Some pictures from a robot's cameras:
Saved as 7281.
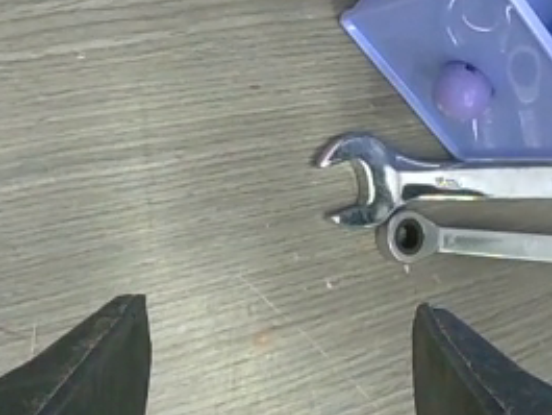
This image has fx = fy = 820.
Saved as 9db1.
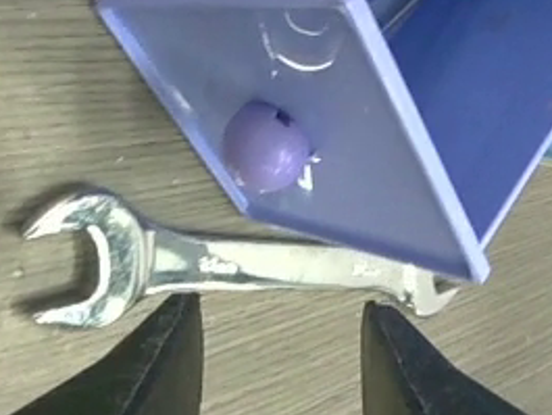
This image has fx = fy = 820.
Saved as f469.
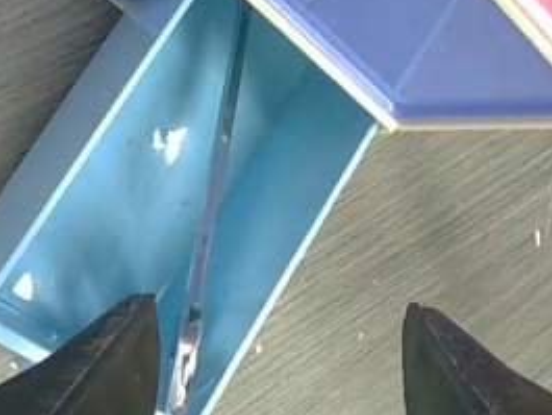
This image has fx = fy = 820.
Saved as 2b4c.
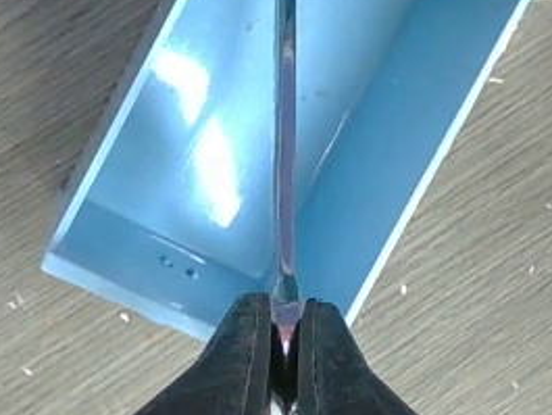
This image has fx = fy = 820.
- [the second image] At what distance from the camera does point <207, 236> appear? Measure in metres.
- approximately 0.217 m
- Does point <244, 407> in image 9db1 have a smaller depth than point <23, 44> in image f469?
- yep
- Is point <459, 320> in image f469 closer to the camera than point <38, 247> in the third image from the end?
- nope
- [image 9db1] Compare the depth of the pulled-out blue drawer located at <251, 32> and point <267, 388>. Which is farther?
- point <267, 388>
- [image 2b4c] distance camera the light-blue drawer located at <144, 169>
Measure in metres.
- approximately 0.251 m
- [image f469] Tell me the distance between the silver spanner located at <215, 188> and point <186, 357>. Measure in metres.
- approximately 0.067 m
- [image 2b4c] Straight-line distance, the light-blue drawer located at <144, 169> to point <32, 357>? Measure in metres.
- approximately 0.069 m
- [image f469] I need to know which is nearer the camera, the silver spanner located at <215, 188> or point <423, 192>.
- the silver spanner located at <215, 188>
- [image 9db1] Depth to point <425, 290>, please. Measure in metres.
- approximately 0.288 m
